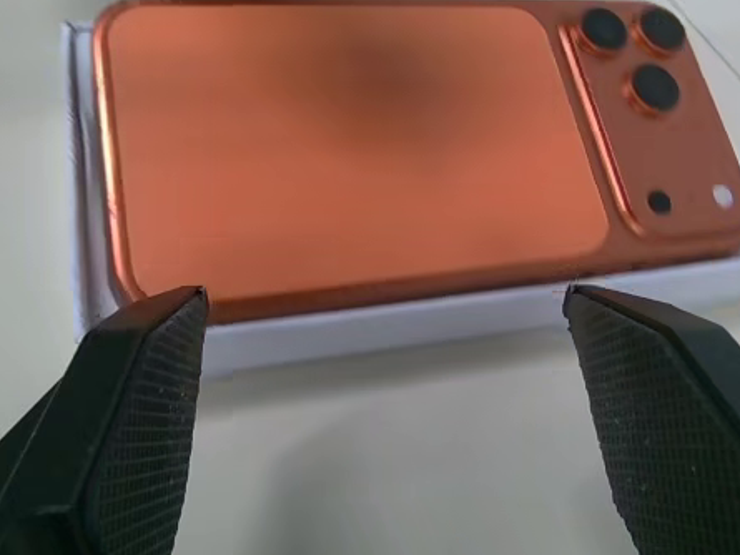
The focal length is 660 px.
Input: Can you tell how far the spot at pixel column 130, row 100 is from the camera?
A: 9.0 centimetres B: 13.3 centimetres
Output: B
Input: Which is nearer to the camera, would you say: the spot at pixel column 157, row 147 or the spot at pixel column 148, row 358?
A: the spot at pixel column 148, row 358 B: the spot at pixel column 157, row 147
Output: A
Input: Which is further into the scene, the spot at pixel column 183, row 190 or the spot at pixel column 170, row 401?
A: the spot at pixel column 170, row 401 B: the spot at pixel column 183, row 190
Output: B
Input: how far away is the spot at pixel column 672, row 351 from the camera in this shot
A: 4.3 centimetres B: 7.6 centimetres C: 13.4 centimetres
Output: B
